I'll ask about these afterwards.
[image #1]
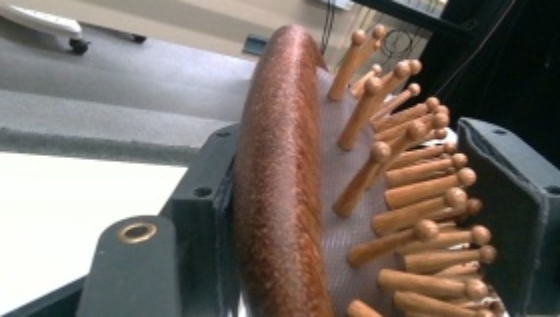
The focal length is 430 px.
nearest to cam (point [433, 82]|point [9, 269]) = Point [9, 269].
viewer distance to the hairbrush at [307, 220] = 0.07 m.
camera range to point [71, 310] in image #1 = 0.07 m.
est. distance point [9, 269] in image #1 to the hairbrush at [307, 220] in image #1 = 0.22 m.
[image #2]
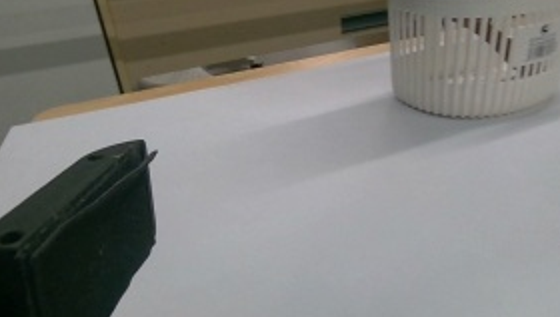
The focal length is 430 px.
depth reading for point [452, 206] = 0.24 m.
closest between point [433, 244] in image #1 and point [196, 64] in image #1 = Point [433, 244] in image #1.
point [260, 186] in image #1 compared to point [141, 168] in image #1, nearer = Point [260, 186] in image #1.
